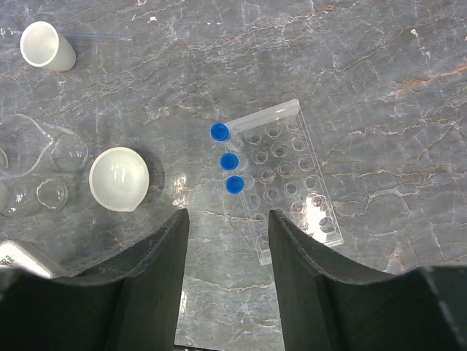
(1) Tap the blue cap at pixel 234,184 on its side nearest the small white cup at pixel 46,49. Does it scoot left or right as the camera sees it?
Options: left | right
Solution: right
(2) Someone named the side of the blue cap at pixel 234,184 that the small white cup at pixel 46,49 is on and got it right. Which side did they name, left or right?
Options: left | right
Solution: left
